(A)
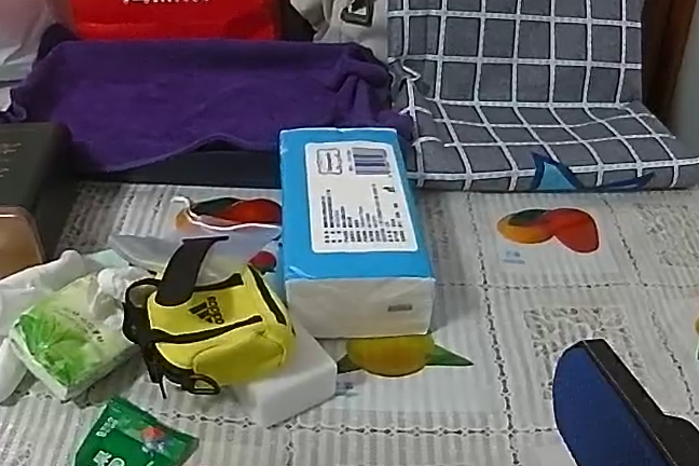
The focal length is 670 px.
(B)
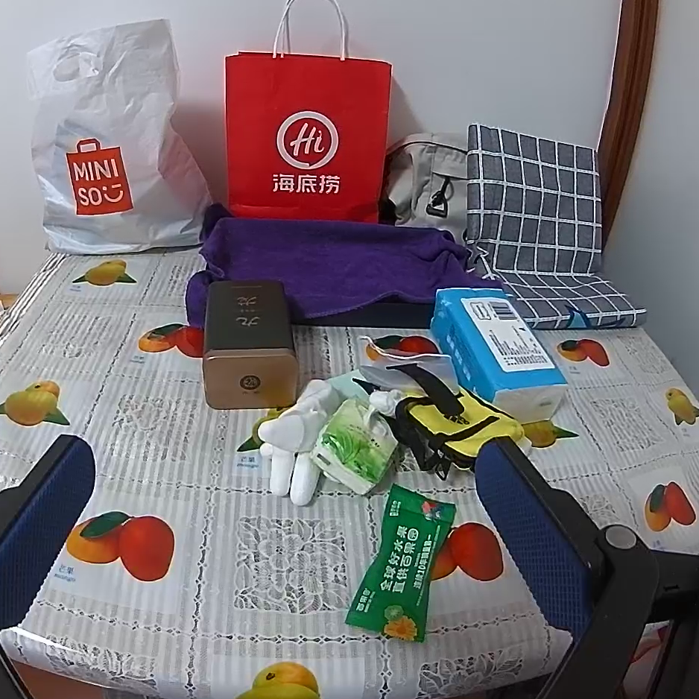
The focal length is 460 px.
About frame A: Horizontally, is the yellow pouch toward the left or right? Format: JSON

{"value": "left"}

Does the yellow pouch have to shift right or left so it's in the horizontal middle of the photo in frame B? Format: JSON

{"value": "left"}

